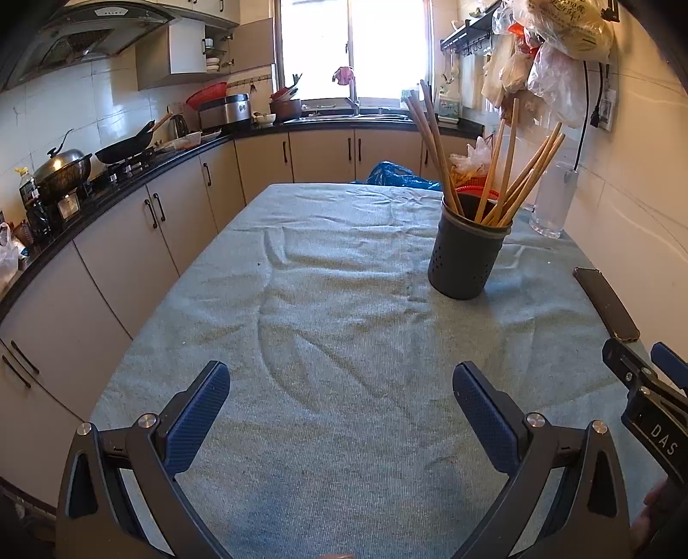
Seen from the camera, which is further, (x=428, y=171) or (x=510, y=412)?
(x=428, y=171)

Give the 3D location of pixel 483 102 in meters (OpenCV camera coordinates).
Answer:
(0.774, -0.999, 1.024)

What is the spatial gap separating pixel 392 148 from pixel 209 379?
4.800 feet

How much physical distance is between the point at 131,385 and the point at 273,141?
4.849ft

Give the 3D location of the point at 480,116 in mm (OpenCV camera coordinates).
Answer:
(781, -955, 1109)

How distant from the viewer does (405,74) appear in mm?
1426

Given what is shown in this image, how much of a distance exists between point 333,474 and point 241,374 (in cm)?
11.8

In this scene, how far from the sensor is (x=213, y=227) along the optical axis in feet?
4.28

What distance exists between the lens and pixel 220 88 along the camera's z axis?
1.36 m

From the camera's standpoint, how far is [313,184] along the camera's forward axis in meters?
0.58

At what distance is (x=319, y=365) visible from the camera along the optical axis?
22.7cm

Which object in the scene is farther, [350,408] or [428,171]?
[428,171]

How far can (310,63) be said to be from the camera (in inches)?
57.32

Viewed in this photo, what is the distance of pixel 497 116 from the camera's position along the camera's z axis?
2.962 ft

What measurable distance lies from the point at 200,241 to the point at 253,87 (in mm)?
1328

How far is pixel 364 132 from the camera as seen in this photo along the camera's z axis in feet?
4.08

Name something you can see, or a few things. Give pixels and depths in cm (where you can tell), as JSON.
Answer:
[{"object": "dark perforated utensil holder", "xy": [466, 253], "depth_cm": 24.7}, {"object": "black phone", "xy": [606, 303]}, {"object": "clear glass mug", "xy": [552, 202]}]

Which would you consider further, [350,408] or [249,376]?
[249,376]
